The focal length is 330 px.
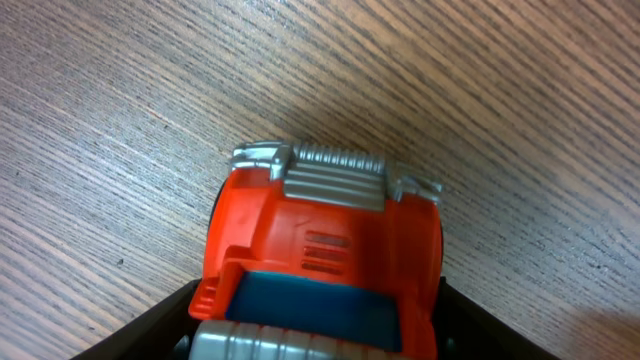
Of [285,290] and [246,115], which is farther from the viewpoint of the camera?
[246,115]

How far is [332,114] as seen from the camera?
0.342 feet

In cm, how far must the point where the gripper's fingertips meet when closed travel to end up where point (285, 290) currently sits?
2.9

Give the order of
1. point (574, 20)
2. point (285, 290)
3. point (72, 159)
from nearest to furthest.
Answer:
point (285, 290), point (574, 20), point (72, 159)

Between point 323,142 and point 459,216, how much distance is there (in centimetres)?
5.3

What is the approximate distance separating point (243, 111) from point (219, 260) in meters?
0.052

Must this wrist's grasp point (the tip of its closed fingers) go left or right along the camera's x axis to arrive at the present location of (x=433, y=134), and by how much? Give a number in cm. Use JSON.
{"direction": "right", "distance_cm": 3.7}

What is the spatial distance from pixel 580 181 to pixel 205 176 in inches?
4.96

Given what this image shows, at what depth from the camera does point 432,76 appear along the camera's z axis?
0.098 meters

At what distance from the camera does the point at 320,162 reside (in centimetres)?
7.7

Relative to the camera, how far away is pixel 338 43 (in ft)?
0.320

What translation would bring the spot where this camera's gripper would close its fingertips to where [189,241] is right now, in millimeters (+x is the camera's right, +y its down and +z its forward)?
(-49, -10, 29)

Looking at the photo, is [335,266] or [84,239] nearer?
[335,266]

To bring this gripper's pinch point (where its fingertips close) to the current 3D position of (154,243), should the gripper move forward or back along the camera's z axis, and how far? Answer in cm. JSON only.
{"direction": "forward", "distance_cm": 3.1}

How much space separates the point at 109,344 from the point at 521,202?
0.391 feet

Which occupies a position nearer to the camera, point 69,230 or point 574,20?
point 574,20

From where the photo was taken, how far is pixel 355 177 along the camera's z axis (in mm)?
75

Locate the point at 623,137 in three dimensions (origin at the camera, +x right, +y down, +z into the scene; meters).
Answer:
(0.093, -0.013, 0.099)

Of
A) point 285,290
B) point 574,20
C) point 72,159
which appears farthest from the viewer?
point 72,159

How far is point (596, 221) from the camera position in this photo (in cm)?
10.8

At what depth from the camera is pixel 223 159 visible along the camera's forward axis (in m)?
0.112

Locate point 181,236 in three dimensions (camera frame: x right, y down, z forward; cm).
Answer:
(-5.3, 2.1, 12.4)

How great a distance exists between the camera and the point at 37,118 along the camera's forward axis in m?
0.113

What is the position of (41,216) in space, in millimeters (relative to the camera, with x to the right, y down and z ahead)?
(-110, 14, 126)

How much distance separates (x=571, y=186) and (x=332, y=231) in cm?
8.7

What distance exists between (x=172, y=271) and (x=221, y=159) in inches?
2.09

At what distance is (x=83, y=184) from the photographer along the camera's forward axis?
0.120m
